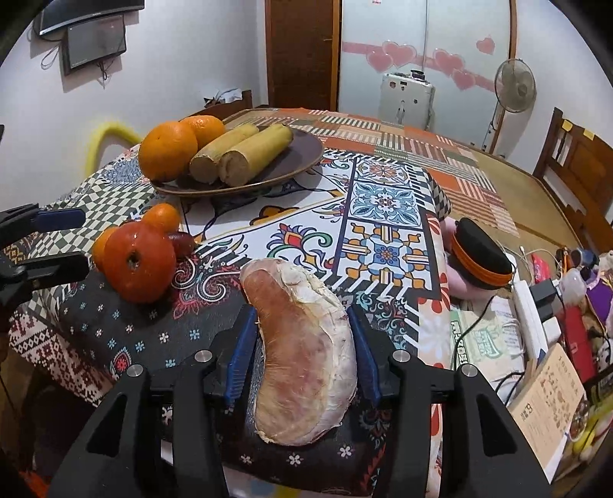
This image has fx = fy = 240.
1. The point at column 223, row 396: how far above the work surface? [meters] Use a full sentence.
Measured up from the work surface, the point at column 223, row 396 is at 0.042 m.
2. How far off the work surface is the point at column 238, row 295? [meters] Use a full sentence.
The point at column 238, row 295 is 0.000 m above the work surface.
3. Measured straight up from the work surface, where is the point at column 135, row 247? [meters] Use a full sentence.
Measured up from the work surface, the point at column 135, row 247 is at 0.043 m.
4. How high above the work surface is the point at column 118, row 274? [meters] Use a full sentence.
Measured up from the work surface, the point at column 118, row 274 is at 0.035 m.
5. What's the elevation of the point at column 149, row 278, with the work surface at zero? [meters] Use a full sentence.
Measured up from the work surface, the point at column 149, row 278 is at 0.028 m.
